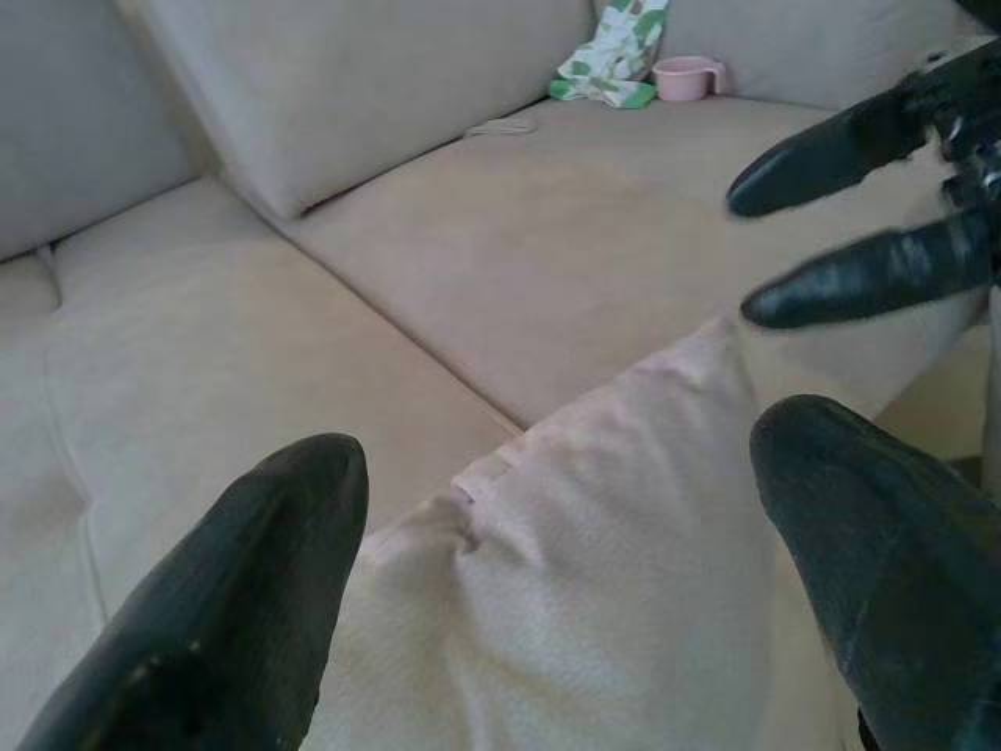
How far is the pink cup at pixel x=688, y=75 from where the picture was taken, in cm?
82cm

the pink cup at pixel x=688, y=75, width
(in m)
0.09m

